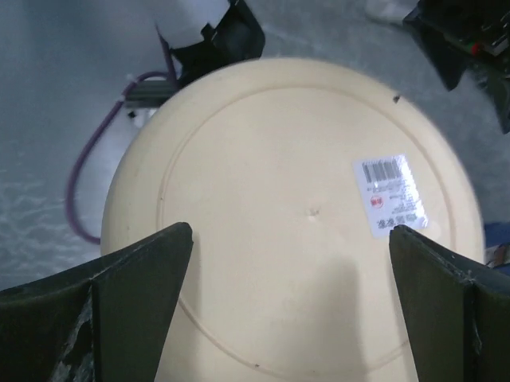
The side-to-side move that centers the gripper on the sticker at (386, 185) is 5.1 cm right.
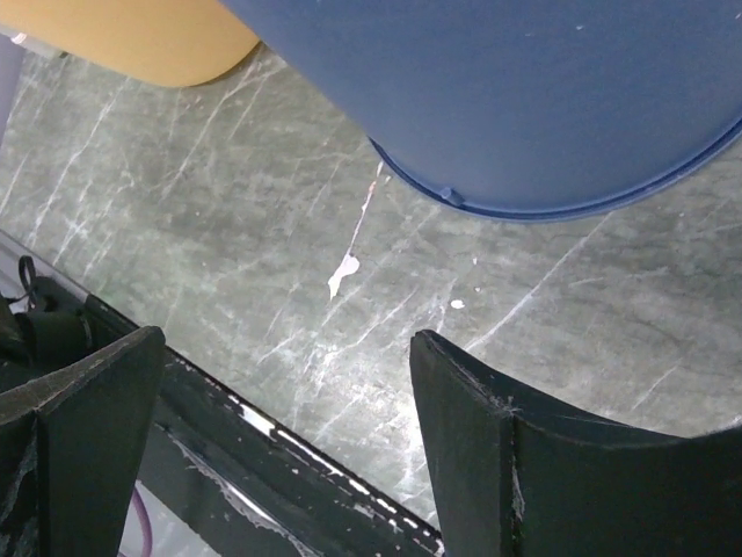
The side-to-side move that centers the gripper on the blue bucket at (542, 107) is 9.3 cm right.
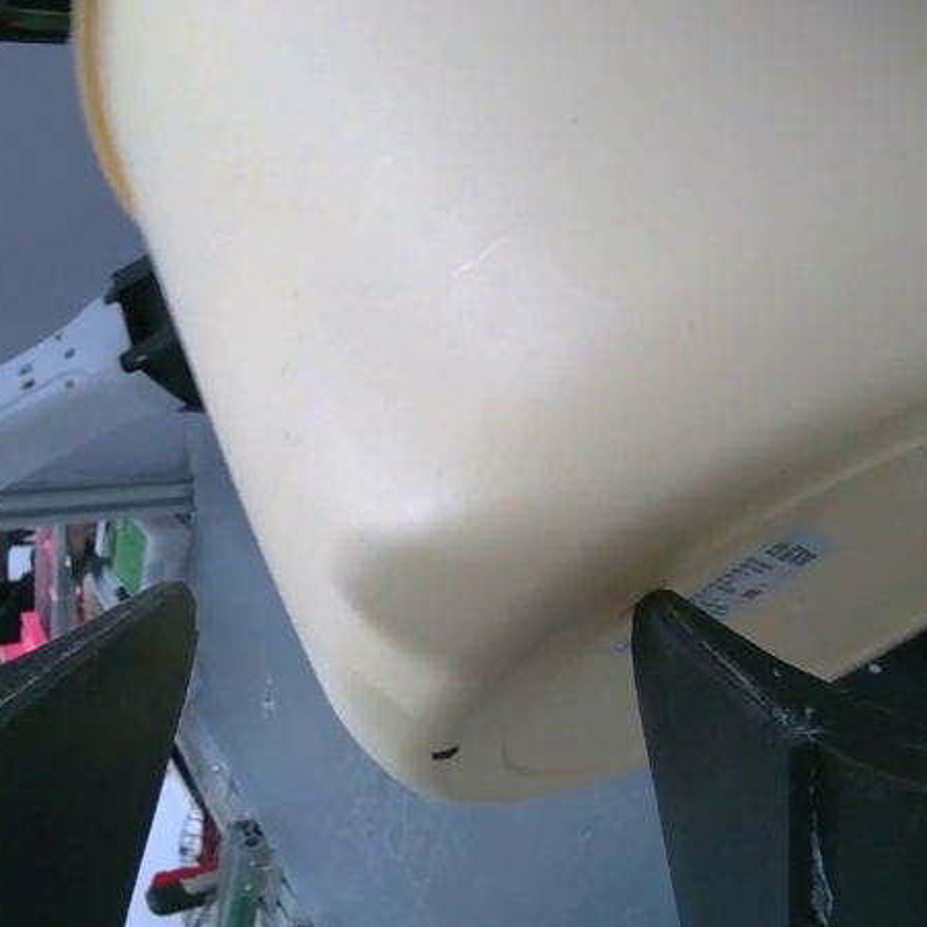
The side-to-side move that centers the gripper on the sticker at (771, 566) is 6.4 cm right.
